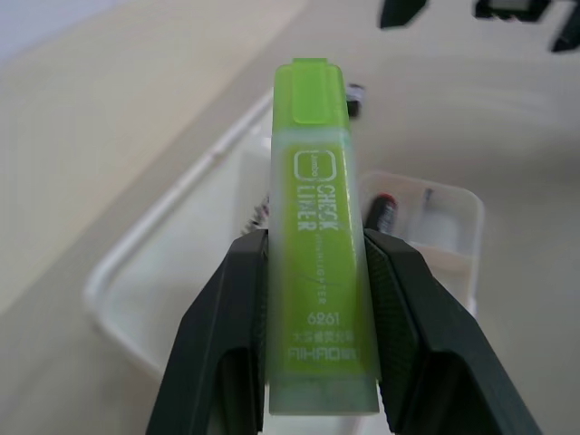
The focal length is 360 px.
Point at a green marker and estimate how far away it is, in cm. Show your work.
Pixel: (319, 255)
Edge pixels: (269, 236), (363, 236)
Apparent size = 363 - 269 = 94 px
Real size ≈ 2.3 cm
Distance = focal length × real size / apparent size = 360 × 2.3 / 94 = 8.8 cm
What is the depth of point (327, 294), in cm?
7.8
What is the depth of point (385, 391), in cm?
7.1
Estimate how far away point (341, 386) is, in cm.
7.2
